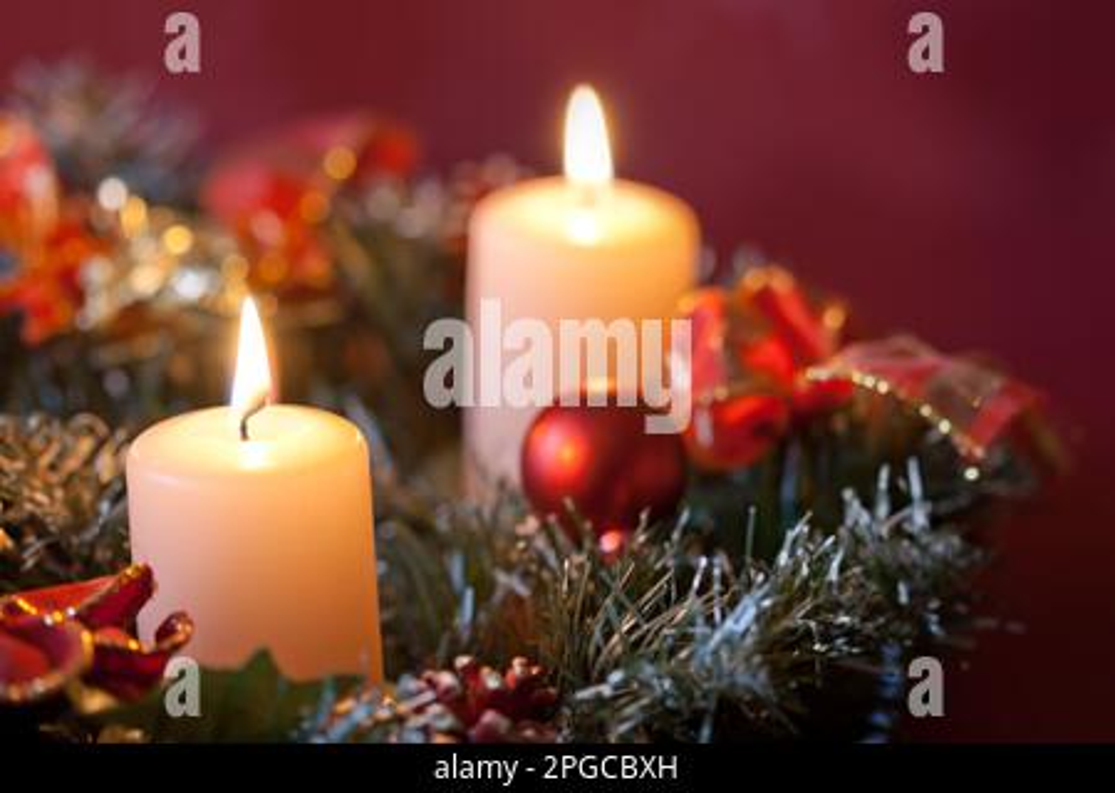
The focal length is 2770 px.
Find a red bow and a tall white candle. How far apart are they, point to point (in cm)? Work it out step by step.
Red bow: at (816, 372), depth ≈ 69.9 cm
Tall white candle: at (568, 266), depth ≈ 75.3 cm
Gap across the image ≈ 6.9 cm
Depth gap = 75.3 - 69.9 = 5.4 cm
Total distance = √(gap across the image² + depth gap²) = √(6.9² + 5.4²) = 8.8 cm
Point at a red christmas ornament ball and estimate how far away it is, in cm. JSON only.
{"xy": [600, 467], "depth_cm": 67.7}
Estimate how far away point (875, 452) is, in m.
0.73
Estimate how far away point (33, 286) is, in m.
0.81
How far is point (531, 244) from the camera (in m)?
0.76
